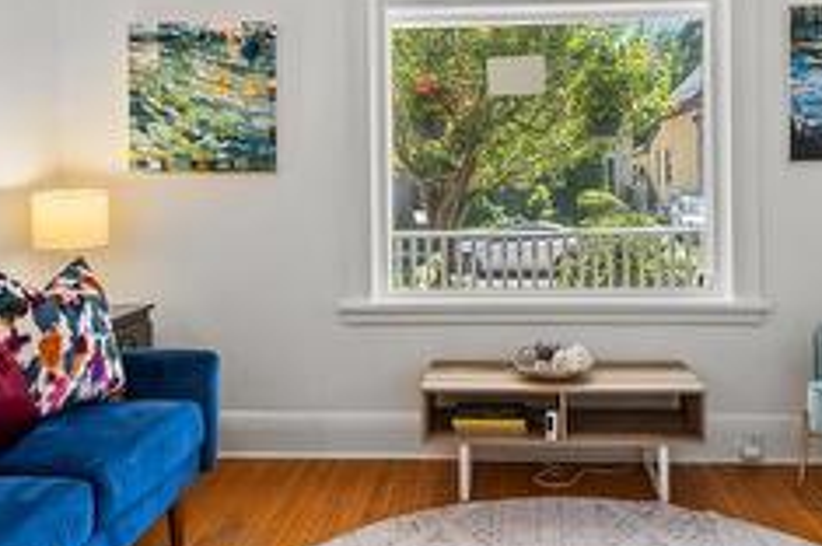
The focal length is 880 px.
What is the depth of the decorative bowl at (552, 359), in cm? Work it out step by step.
Edges: (511, 361), (594, 361)
Physical span ≈ 31.4 cm
Apparent span = 594 - 511 = 83 px
Distance = focal length × physical span / apparent span = 880 × 31.4 / 83 = 332.9 cm
